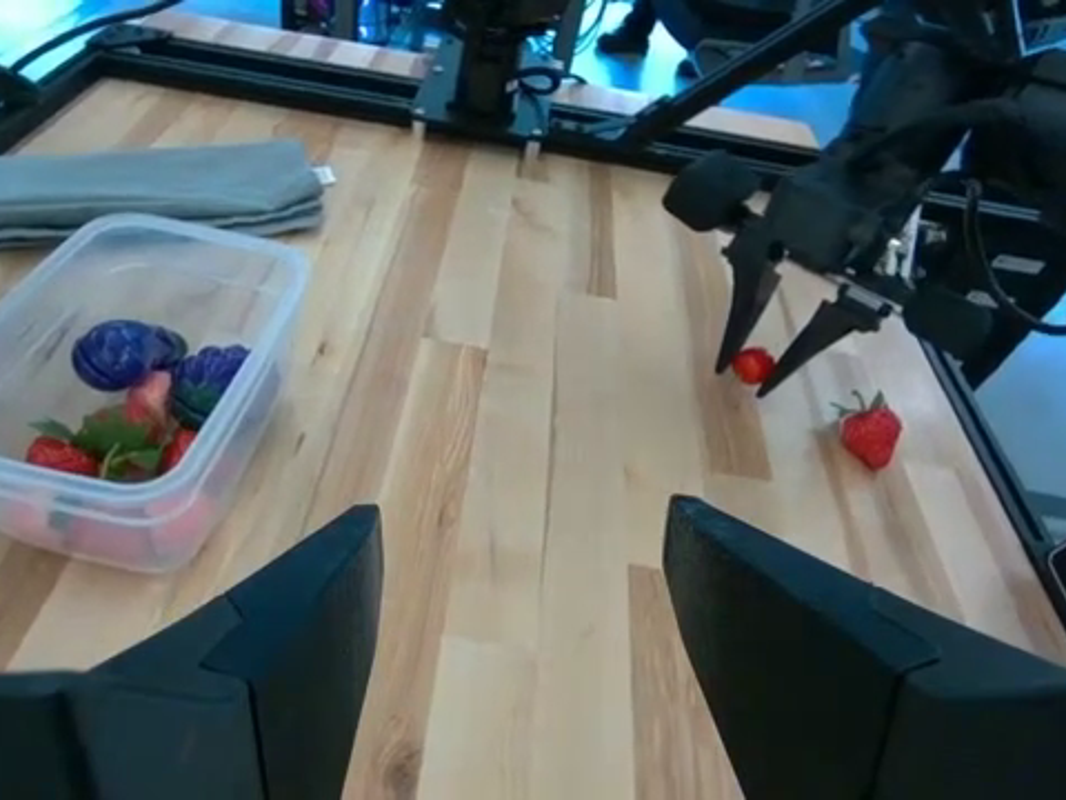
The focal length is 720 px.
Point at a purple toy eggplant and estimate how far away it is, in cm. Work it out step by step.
Location: (203, 376)
Edge pixels: (176, 415), (220, 348)
Span in the image = sqrt((220 - 176)^2 + (415 - 348)^2) = 80 px
True span: about 4.0 cm
Depth = focal length * true span / span in the image = 720 * 4.0 / 80 = 36.0 cm
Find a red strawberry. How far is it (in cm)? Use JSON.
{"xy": [69, 454], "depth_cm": 33.5}
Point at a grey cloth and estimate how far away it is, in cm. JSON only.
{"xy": [240, 187], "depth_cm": 54.8}
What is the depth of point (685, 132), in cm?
71.1
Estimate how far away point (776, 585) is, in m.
0.075
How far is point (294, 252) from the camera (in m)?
0.375
